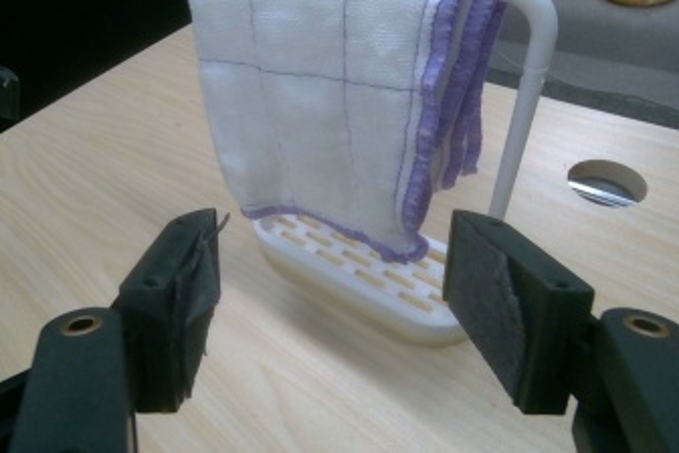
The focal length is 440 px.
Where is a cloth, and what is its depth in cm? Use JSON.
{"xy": [344, 49], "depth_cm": 16.4}
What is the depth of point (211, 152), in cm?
41.8
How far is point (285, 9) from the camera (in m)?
0.171
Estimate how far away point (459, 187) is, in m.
0.337
